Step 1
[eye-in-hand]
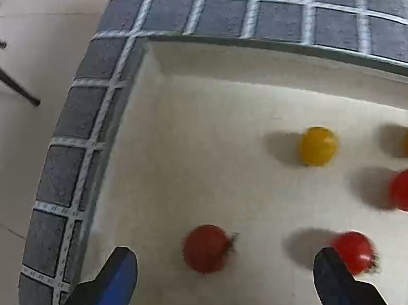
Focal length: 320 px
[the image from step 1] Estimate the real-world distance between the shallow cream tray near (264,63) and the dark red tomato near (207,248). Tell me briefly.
I'd say 3.9 in.

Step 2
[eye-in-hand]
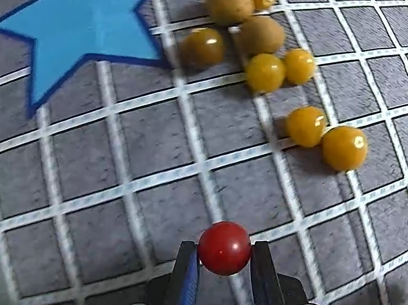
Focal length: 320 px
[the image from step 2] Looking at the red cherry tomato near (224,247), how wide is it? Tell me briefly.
Roughly 0.8 in.

